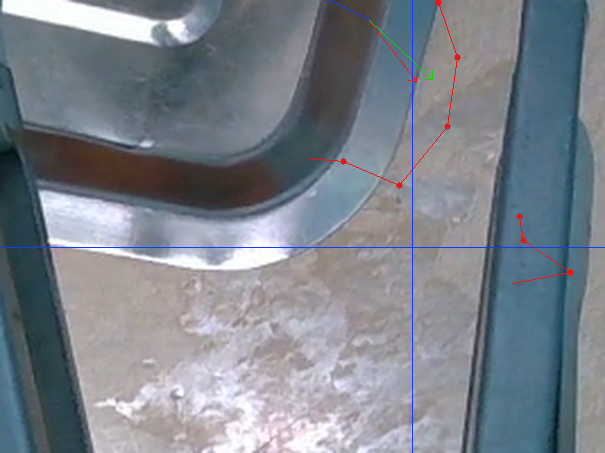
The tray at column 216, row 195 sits 0.181 m from the camera.
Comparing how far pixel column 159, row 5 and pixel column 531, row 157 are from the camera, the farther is pixel column 159, row 5.
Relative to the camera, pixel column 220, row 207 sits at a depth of 0.180 m.
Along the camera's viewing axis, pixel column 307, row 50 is 0.181 m out.
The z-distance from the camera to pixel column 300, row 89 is 0.183 m.
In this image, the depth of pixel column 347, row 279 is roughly 0.199 m.
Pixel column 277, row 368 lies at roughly 0.202 m from the camera.
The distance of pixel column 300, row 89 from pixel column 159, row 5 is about 0.033 m.
